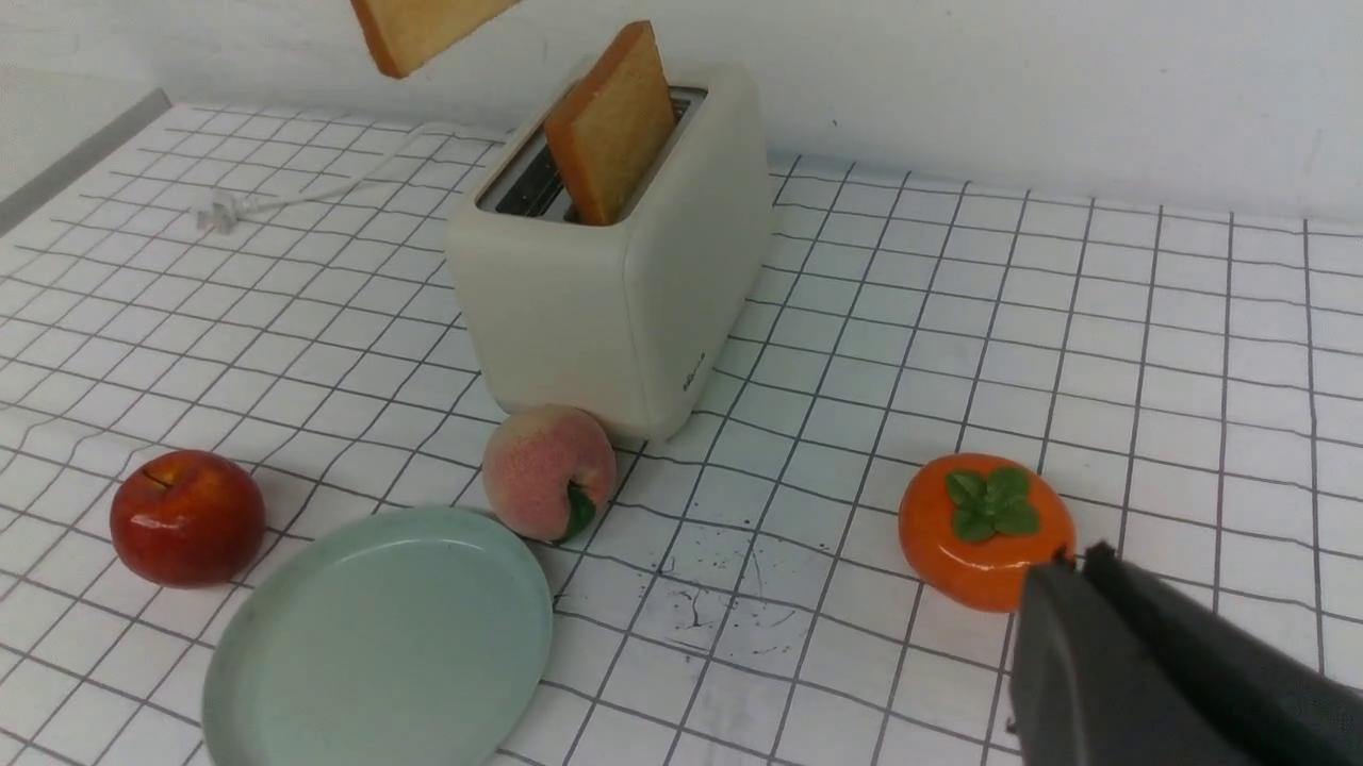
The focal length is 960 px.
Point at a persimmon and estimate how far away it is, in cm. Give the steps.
Pixel: (986, 525)
Edges: (923, 578), (1039, 476)
Span in the image = sqrt((1039 - 923)^2 + (578 - 476)^2) = 154 px
Actual span: about 8.0 cm
Depth = focal length * actual span / span in the image = 960 * 8.0 / 154 = 49.9 cm
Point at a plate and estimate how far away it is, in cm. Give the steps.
Pixel: (376, 668)
Edges: (223, 637), (549, 637)
Span in the image = 549 - 223 = 326 px
Actual span: about 18.6 cm
Depth = focal length * actual span / span in the image = 960 * 18.6 / 326 = 54.8 cm
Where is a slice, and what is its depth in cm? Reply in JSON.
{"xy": [612, 120], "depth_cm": 53.0}
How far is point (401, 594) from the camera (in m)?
0.562
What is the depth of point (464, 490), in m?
0.613
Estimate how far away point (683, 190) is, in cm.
54.0
